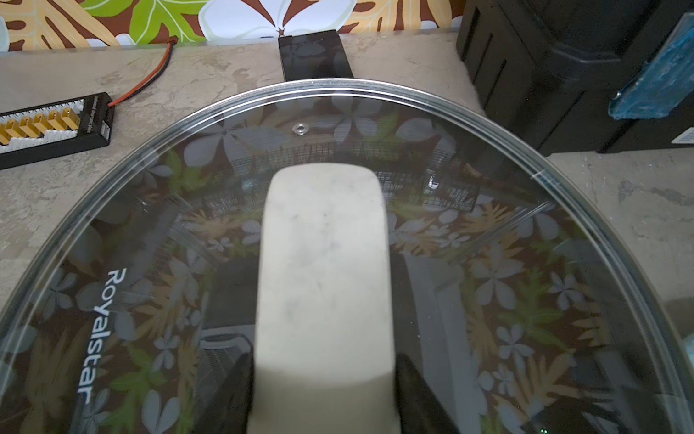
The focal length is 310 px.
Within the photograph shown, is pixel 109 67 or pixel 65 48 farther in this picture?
pixel 65 48

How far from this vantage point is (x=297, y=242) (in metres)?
0.092

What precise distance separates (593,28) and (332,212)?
0.228 m

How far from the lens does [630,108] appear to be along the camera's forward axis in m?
0.243

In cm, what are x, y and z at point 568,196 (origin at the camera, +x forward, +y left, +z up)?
(15.1, -10.3, 0.9)

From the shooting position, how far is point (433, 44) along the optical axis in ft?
1.348

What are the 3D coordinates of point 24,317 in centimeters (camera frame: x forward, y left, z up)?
(12.1, 13.3, -3.9)

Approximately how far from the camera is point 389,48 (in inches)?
16.03

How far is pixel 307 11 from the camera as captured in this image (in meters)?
0.426

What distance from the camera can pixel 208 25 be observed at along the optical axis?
0.428 metres

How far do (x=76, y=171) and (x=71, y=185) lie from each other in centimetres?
1.7

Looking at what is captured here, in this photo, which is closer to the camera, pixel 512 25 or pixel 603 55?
pixel 603 55

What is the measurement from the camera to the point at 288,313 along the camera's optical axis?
85 millimetres

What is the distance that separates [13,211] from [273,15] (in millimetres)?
378

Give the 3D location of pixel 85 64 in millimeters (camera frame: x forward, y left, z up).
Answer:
(386, 358, 195)

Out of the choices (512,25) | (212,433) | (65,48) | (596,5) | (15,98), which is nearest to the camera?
(212,433)

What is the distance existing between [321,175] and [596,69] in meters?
0.228

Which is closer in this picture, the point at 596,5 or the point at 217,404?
the point at 217,404

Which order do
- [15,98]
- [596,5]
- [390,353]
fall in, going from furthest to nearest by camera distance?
[15,98] → [596,5] → [390,353]

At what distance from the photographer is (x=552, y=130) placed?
0.922ft

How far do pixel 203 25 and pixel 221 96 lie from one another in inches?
6.14

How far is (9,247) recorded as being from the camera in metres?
0.263

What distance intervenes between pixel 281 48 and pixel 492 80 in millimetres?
227
